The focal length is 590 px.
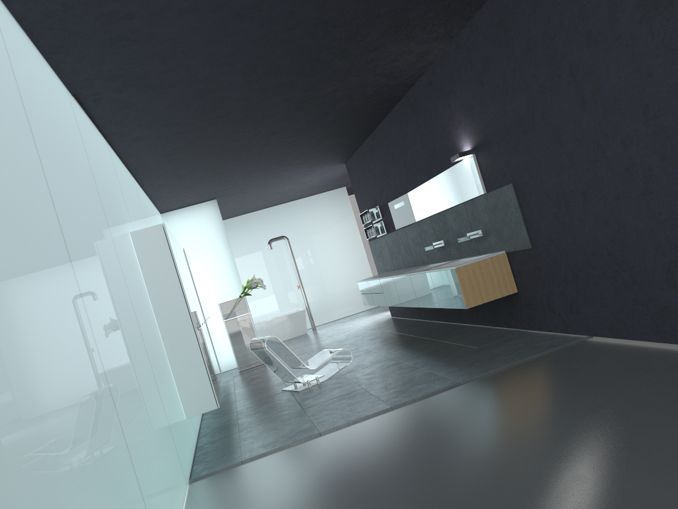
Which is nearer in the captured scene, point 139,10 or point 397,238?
point 139,10

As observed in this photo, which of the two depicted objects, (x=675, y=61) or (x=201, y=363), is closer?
(x=675, y=61)

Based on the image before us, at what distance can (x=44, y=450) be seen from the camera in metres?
2.22

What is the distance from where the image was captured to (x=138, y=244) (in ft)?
21.9

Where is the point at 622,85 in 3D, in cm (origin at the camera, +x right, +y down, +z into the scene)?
(234, -150, 485)

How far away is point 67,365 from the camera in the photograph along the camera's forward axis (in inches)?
111

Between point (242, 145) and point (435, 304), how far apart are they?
3906 millimetres

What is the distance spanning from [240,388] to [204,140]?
4.25 metres

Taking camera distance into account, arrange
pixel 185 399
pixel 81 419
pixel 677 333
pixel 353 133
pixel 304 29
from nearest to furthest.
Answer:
pixel 81 419 < pixel 677 333 < pixel 304 29 < pixel 185 399 < pixel 353 133

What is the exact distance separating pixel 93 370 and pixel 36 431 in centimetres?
111

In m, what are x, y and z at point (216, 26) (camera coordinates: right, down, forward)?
(-1.05, -2.06, 5.03)

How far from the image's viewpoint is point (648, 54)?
4.50 m

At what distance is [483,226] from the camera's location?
7.92 meters

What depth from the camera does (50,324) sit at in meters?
2.76

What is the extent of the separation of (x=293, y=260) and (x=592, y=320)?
11.2 meters

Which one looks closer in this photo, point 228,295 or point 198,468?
point 198,468

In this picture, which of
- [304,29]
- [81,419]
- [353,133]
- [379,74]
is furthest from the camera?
[353,133]

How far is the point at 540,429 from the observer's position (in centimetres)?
419

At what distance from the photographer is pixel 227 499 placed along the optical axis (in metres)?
4.73

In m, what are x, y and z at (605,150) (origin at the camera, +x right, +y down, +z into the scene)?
(2.39, -1.04, 5.26)

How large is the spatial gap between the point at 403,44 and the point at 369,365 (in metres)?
4.38

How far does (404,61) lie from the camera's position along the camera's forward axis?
7.57 m

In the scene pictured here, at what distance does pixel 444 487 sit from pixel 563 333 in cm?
376
